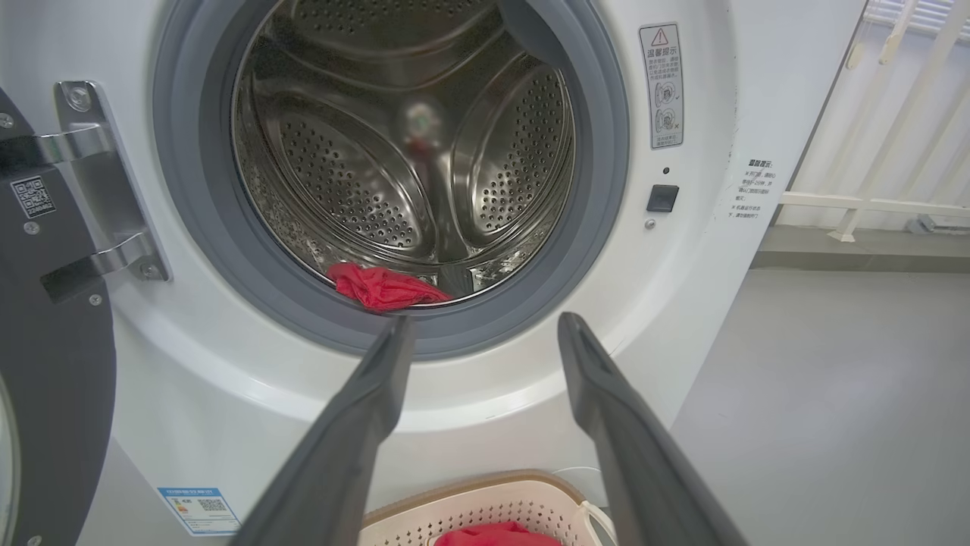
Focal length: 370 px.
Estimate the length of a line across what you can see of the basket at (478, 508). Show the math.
Physical size ≈ 23.7 cm
Edge pixels: (381, 508), (598, 508)
Apparent size = 598 − 381 = 217 px
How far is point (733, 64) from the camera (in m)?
0.237
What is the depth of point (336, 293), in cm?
38.1
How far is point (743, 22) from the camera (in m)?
0.223
